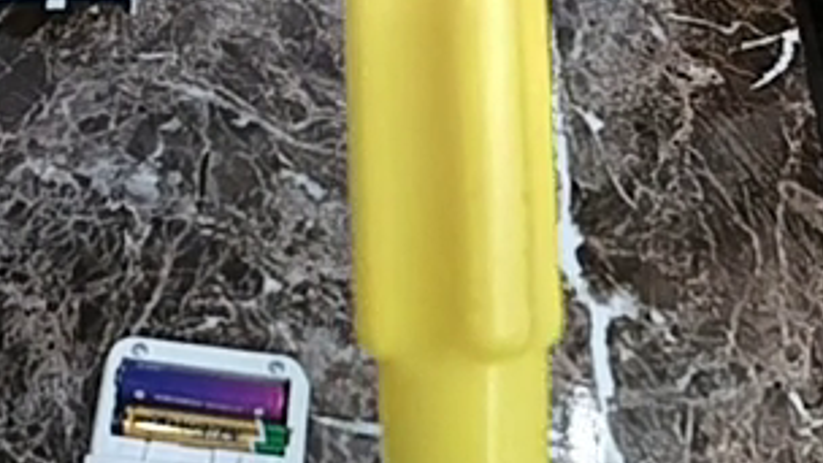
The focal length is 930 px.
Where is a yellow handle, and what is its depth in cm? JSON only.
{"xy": [453, 199], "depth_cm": 7.5}
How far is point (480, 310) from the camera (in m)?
0.076
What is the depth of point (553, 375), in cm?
27.5
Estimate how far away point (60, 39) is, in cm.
28.2
